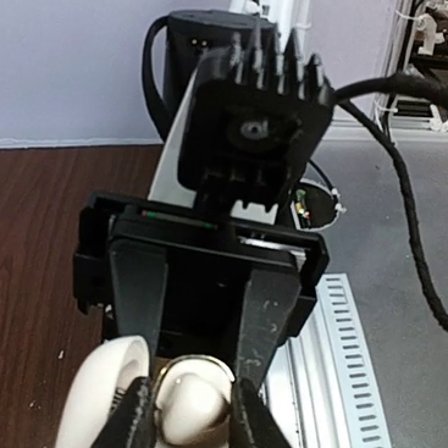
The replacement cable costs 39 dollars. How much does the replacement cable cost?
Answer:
39 dollars
Lateral offset direction of the point at column 95, row 398 relative to the TCP: left or right? Tell me briefly.
Answer:
Left for the point at column 95, row 398.
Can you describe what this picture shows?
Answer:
A black robot gripper holds a rounded white object with a gold-coloured rim beside a white curved item, over a dark wood-look surface and a grey floor, with black cables and other equipment behind.
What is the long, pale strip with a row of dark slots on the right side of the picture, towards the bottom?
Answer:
It is a slotted plastic or metal channel that looks like a cable duct.
